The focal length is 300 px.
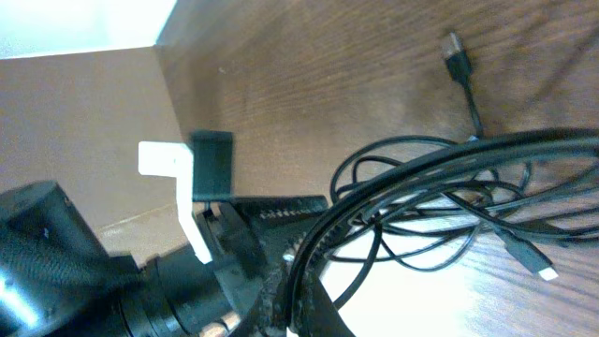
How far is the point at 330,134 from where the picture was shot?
0.330 metres

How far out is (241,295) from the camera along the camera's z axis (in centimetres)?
17.4

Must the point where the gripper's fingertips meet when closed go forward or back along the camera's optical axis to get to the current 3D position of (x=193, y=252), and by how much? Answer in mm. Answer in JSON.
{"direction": "forward", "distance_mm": 96}

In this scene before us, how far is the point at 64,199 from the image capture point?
0.156 metres

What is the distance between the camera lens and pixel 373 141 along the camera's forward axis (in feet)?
0.933

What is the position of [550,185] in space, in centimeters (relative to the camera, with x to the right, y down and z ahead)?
(15.3, 1.1, 18.1)

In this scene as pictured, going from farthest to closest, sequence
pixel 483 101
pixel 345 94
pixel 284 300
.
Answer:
pixel 345 94
pixel 483 101
pixel 284 300

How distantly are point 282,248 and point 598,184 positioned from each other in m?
0.178

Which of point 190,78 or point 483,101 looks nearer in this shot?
point 483,101

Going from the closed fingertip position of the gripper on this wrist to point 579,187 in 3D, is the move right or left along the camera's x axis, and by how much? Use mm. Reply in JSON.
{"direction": "right", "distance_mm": 160}

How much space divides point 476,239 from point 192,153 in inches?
8.45

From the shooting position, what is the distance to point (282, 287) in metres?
0.075

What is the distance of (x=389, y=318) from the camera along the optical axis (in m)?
0.344

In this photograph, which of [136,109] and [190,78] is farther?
[136,109]

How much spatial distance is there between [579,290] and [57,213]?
0.300 m

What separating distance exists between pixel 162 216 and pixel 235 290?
2.325 feet

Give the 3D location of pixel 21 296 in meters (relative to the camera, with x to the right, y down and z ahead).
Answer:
(-0.121, 0.057, 0.132)

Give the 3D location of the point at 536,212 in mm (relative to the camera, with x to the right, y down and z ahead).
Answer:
(153, 28, 191)

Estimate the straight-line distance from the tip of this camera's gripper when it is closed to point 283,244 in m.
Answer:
0.090

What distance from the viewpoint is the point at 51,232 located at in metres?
0.142

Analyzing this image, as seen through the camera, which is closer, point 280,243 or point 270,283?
point 270,283

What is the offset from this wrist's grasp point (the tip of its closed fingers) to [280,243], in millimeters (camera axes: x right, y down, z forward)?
(-10, 11, 88)

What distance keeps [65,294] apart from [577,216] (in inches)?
10.97

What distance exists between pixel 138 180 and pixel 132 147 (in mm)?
84

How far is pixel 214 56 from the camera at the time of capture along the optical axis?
1.669ft

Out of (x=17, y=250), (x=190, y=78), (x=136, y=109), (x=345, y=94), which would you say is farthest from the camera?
(x=136, y=109)

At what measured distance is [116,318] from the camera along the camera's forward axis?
0.164m
